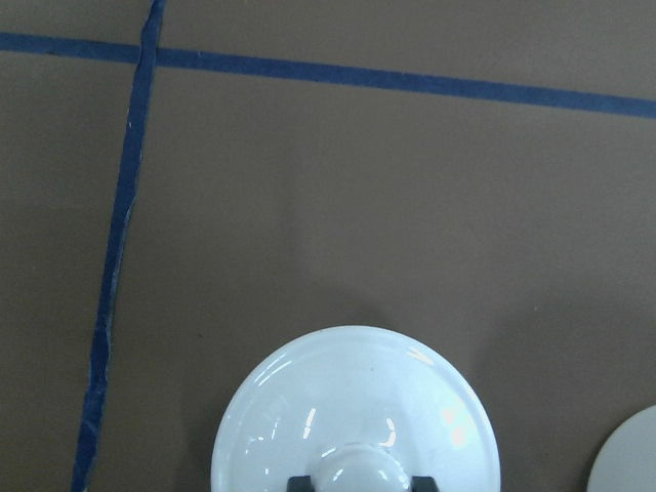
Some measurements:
What's the camera depth reading for the spot at 591,250?
a: 11.1 cm
b: 23.2 cm
-> b
How far is the spot at 211,186 from me, looking through this camera?
a: 76.6 cm
b: 23.0 cm
c: 42.0 cm
-> b
The spot at 589,16 and the spot at 152,64: distance?
a: 10.7 cm
b: 5.1 cm
c: 22.6 cm
-> c
Is the camera more than 10 cm away from the spot at 589,16?
a: Yes
b: No
-> a
Determine the distance from the spot at 211,186 to the spot at 13,165.
a: 9.6 cm
b: 41.1 cm
c: 84.9 cm
d: 19.9 cm
-> a
Give the depth of the spot at 152,64 relative to the camera.
a: 4.1 cm
b: 23.7 cm
c: 13.2 cm
d: 7.4 cm
-> b
